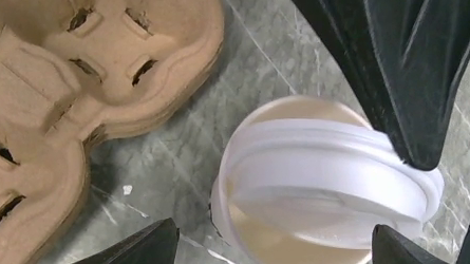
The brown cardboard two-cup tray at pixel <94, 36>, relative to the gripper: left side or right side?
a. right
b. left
b
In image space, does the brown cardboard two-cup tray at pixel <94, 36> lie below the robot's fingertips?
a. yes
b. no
b
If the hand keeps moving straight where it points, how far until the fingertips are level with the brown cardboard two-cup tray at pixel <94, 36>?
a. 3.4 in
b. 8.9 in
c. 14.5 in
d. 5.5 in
d
